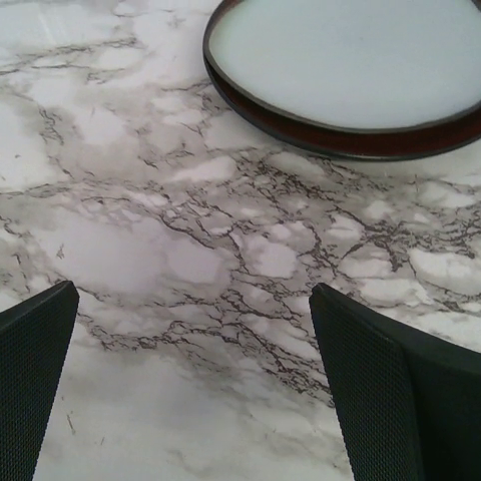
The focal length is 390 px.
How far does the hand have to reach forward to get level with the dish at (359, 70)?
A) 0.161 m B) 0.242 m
A) 0.161 m
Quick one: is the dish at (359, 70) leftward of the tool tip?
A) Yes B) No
B) No
